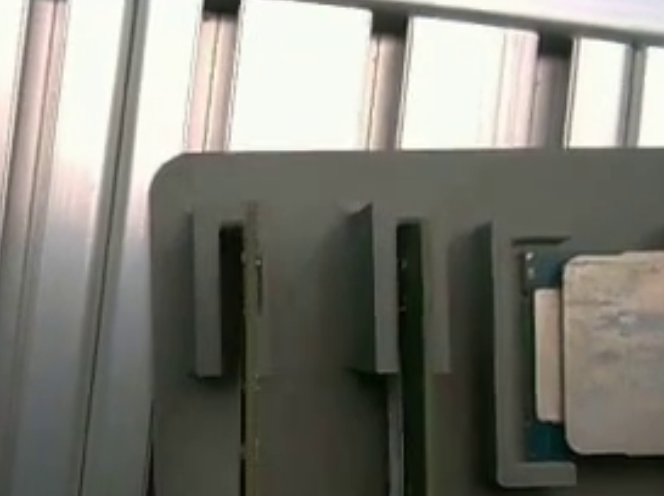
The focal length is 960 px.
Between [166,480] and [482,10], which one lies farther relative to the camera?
[482,10]

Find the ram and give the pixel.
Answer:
(249, 412)

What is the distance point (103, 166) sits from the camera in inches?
8.55

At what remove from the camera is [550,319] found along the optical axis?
20.8 cm

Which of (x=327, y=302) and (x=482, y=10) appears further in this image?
(x=482, y=10)

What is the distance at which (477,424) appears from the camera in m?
0.21

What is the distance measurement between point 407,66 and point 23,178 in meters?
0.09

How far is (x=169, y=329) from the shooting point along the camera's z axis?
20.7 cm

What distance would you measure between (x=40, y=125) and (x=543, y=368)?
0.406 feet

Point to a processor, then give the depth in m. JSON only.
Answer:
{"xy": [648, 353], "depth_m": 0.210}

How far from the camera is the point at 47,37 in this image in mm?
220

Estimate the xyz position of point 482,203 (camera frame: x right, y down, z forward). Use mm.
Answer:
(33, -10, 222)

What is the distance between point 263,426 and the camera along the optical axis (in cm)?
20.8

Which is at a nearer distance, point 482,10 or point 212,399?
point 212,399

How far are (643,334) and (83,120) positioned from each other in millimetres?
131

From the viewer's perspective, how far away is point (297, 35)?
0.23 metres

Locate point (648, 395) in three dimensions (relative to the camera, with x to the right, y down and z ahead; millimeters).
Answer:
(66, 31, 210)

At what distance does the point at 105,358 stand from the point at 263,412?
3.8 centimetres

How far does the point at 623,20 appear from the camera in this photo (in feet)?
0.79
